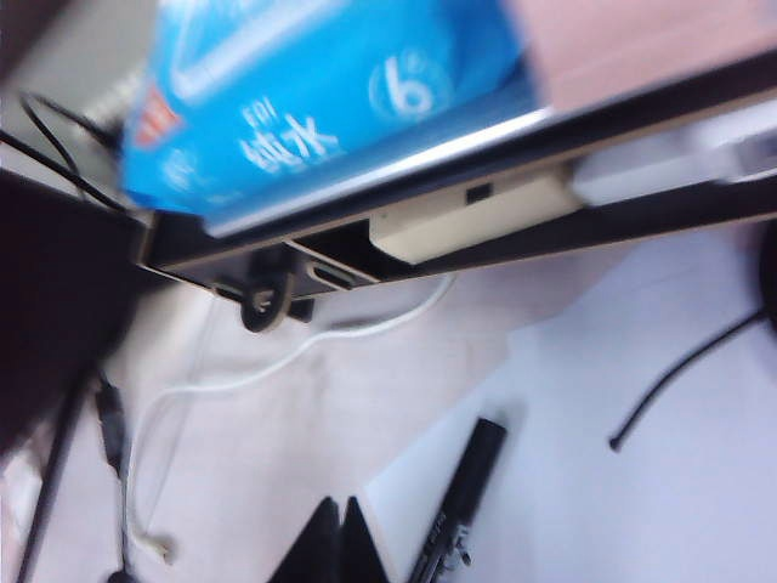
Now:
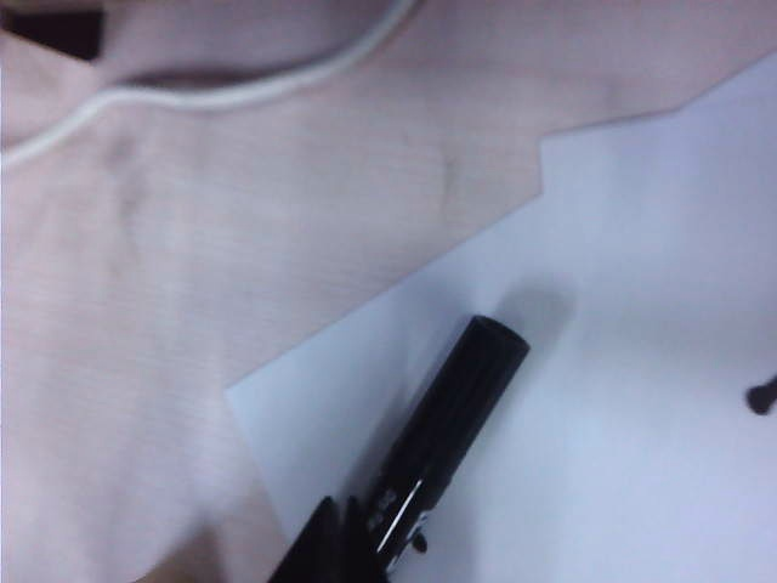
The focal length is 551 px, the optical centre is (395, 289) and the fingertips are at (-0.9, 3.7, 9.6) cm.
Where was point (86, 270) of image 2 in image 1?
[295, 428]
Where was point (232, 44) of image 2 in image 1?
[371, 306]
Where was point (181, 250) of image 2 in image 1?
[345, 410]
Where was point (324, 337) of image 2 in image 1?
[414, 446]
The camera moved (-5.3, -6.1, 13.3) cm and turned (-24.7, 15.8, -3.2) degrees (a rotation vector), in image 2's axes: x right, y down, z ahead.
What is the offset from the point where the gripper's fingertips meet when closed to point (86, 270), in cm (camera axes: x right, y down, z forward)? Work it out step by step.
Same point in image 1: (295, 428)
Lens distortion: small
Without the rotation = (295, 428) rotated by (24.7, -15.8, 3.2) degrees = (124, 176)
Shift in y = 176 - 270 = -94 px
Pixels from centre = 176 - 289 = -113 px
Depth = (focal length × move down - pixels from centre × move ahead) / shift = (551 × (-6.1) - (-113) × 13.3) / (-94) = (-3361.1 - (-1502.9)) / (-94) = -1858.2 / (-94) = 19.8 cm
Right of the camera = (x - centre x) × depth / focal length = (86 - 395) × 19.8 / 551 = -11.1 cm
Down from the camera = (y - centre y) × depth / focal length = (270 - 289) × 19.8 / 551 = -0.7 cm
From the fingertips = (right, down, depth) - fingertips = (-11.1, -0.7, 19.8) - (-0.9, 3.7, 9.6) = (-10.2, -4.4, 10.2) cm
Is that point where the fingertips would close? no
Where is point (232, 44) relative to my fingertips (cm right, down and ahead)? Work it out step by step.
Same point in image 1: (371, 306)
Lens distortion: small
Without the rotation = (371, 306) rotated by (24.7, -15.8, 3.2) degrees = (207, 42)
Shift in x = 207 - 232 = -25 px
Pixels from centre = 207 - 395 = -188 px
Depth = (focal length × move right - pixels from centre × move ahead) / shift = (551 × (-5.3) - (-188) × 13.3) / (-25) = (-2920.3 - (-2500.4)) / (-25) = -419.9 / (-25) = 16.8 cm
Right of the camera = (x - centre x) × depth / focal length = (232 - 395) × 16.8 / 551 = -5.0 cm
Down from the camera = (y - centre y) × depth / focal length = (44 - 289) × 16.8 / 551 = -7.5 cm
From the fingertips = (right, down, depth) - fingertips = (-5.0, -7.5, 16.8) - (-0.9, 3.7, 9.6) = (-4.1, -11.2, 7.2) cm
Is that point where the fingertips would close? no
